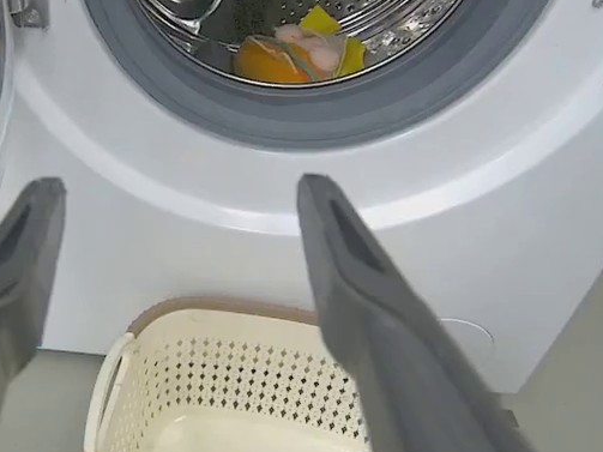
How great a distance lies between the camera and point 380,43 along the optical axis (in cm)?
69.6

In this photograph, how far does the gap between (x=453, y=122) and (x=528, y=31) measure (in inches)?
3.38

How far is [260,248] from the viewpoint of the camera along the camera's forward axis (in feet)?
1.790

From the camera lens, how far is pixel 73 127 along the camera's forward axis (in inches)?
18.21

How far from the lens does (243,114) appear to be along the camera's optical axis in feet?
1.573

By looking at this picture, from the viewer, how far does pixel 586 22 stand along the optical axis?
0.446 metres

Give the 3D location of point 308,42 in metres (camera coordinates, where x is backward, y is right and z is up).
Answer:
(-0.695, 0.008, 0.218)

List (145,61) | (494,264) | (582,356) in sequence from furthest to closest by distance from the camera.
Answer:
(582,356), (494,264), (145,61)

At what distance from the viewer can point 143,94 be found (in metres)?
0.454

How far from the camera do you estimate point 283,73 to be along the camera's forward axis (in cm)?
65.2

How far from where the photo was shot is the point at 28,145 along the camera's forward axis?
0.450m

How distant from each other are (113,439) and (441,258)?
326 mm

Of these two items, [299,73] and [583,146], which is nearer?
[583,146]

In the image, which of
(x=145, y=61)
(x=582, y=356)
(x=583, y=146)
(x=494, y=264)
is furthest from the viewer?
(x=582, y=356)

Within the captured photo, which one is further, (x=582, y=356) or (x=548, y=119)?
(x=582, y=356)

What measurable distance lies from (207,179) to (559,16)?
295 mm

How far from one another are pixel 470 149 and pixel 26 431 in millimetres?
510

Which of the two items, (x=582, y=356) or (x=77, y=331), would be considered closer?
(x=77, y=331)

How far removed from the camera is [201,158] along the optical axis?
1.633ft

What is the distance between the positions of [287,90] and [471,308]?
0.911ft

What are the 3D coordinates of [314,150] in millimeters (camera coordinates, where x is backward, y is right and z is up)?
(-502, 10, 63)

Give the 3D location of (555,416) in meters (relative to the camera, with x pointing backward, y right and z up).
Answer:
(-0.746, 0.280, -0.212)

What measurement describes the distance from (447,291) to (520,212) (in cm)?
10.6
